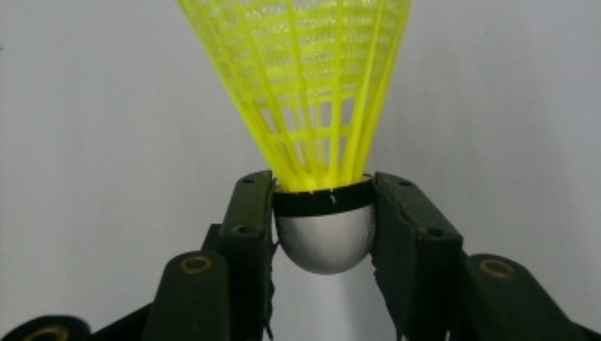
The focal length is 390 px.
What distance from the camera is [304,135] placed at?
8.5 cm

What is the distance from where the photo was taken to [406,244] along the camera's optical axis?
78 millimetres

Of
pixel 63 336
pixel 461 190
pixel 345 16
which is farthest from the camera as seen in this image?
pixel 461 190

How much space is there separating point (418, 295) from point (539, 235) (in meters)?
0.116

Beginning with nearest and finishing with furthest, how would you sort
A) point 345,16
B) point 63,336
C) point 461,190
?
1. point 63,336
2. point 345,16
3. point 461,190

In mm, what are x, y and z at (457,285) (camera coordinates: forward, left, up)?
(73, -29, -21)

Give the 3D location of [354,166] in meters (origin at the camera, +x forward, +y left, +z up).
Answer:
(0.092, -0.013, 0.001)

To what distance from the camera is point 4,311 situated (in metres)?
0.167

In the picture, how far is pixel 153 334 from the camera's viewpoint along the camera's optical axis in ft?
0.172

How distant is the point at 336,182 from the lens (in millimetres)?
90

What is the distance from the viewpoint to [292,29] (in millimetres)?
75

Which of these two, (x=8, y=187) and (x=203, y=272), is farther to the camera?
(x=8, y=187)

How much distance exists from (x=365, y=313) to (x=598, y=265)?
0.095 metres

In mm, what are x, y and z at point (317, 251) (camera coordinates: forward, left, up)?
(86, -4, -18)

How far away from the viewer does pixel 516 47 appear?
0.181m

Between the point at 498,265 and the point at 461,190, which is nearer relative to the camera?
the point at 498,265

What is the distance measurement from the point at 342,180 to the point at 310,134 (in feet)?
0.045

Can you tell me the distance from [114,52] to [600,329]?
0.809 feet

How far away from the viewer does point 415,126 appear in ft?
0.575

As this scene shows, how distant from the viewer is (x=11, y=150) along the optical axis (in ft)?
0.605

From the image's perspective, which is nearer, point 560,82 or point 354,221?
point 354,221

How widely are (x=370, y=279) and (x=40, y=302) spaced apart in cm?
14.7

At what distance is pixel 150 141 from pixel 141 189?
0.023 meters
